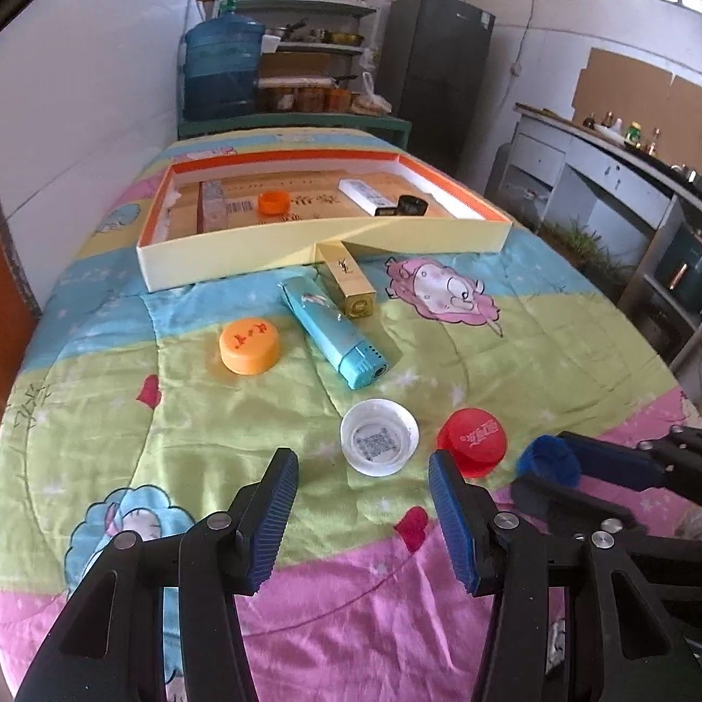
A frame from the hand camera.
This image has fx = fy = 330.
Of the small orange cap at 247,342 and the white cap at 379,432, how many sit further left in the photo than the white cap at 379,432: one or none?
Answer: one
Which of the two gets the smaller horizontal pixel coordinate, the white cap at 379,432 or the small orange cap at 247,342?
Answer: the small orange cap
